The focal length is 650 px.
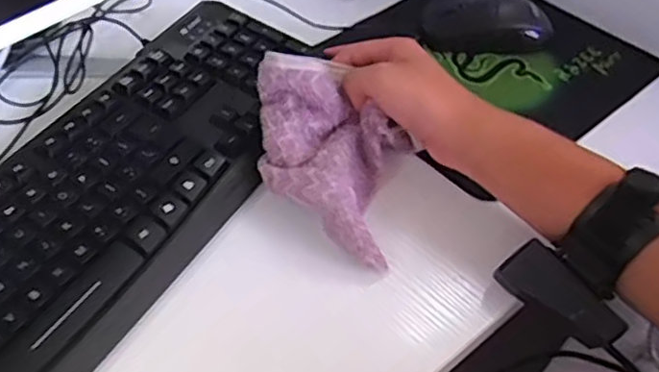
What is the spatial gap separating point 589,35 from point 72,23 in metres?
0.463

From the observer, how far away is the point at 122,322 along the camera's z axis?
1.232 feet

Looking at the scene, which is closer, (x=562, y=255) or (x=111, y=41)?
(x=562, y=255)

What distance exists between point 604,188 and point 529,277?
0.220ft

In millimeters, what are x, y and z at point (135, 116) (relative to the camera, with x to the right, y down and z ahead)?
(-142, -51, 463)

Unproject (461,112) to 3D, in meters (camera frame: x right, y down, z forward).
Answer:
(0.083, -0.048, 0.441)

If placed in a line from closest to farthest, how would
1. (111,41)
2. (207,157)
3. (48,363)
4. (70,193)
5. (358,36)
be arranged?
(48,363) → (70,193) → (207,157) → (111,41) → (358,36)

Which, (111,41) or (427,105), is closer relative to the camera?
(427,105)

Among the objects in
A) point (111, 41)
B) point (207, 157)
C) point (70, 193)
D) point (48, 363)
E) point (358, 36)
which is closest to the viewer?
point (48, 363)

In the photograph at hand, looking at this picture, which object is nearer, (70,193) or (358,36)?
(70,193)

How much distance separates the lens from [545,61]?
0.588m

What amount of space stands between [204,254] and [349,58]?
0.191 meters

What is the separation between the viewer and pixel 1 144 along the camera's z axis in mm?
464

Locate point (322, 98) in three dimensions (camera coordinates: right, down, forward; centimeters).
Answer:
(-0.6, -6.2, 46.1)

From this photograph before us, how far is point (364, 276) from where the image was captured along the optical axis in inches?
17.23

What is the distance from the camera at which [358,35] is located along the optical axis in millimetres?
592

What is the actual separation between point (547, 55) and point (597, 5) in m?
0.119

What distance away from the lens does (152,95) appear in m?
0.479

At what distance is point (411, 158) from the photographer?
0.509m

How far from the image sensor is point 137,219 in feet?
1.340

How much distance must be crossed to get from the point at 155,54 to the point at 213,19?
0.069m

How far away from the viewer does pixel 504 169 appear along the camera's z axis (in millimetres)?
438

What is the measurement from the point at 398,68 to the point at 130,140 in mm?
193
